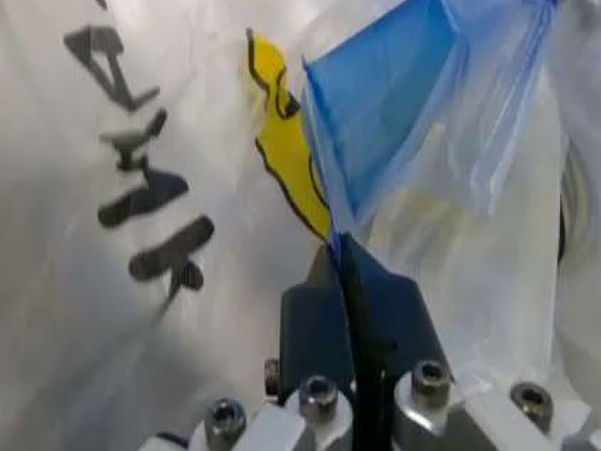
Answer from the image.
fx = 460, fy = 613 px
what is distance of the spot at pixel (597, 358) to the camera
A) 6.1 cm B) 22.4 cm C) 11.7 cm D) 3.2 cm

B

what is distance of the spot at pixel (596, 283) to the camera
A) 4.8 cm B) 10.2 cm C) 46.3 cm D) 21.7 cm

D

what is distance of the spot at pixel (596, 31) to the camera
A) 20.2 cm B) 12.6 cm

A

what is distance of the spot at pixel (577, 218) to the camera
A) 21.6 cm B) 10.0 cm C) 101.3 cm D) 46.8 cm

A

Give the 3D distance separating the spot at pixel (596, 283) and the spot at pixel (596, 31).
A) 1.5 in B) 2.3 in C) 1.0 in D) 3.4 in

D

